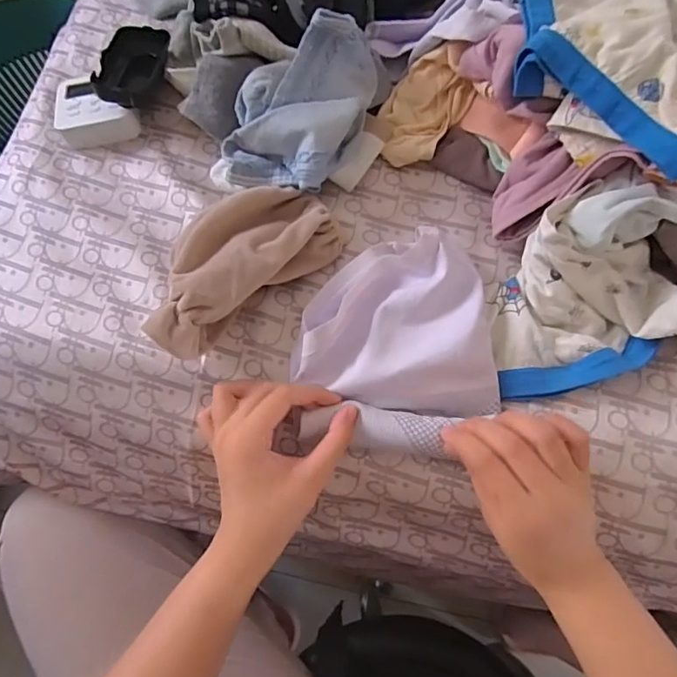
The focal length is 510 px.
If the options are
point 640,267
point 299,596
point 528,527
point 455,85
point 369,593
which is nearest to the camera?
point 528,527

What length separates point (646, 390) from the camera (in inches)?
15.70

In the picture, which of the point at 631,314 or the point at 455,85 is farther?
the point at 455,85

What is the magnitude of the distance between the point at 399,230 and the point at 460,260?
0.068 meters

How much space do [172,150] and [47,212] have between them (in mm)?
127

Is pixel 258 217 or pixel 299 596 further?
pixel 299 596

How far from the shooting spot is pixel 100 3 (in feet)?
1.747

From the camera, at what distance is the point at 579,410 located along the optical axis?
39.1cm

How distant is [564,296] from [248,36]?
1.062 ft

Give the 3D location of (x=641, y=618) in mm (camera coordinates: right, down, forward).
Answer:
(193, 178, 332)

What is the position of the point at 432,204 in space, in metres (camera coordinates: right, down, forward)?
(0.084, -0.119, 0.451)

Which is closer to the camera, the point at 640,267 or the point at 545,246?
the point at 545,246

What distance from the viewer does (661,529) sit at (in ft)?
1.265

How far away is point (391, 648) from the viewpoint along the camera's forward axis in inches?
22.27

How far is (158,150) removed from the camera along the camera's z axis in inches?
18.88

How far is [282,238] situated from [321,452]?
166 millimetres

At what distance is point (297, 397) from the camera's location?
0.370m

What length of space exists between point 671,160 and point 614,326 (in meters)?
0.128

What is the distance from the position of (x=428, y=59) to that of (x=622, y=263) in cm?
24.6

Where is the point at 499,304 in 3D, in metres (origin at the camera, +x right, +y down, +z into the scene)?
(0.129, -0.028, 0.408)

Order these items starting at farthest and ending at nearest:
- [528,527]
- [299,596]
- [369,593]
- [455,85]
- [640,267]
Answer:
[299,596], [369,593], [455,85], [640,267], [528,527]

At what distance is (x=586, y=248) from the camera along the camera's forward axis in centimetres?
36.9

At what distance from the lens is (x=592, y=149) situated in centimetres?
37.2
